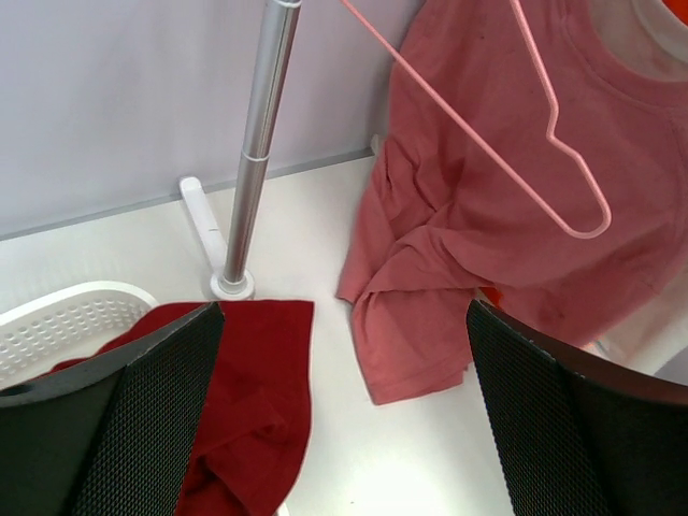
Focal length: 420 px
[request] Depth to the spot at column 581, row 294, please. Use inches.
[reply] Somewhere near 18.5 in.
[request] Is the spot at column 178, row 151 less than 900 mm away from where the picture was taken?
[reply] Yes
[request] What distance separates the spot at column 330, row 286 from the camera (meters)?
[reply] 0.596 m, roughly.
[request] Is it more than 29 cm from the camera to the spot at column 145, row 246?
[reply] Yes
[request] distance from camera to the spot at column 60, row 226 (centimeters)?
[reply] 55.9 cm from the camera.
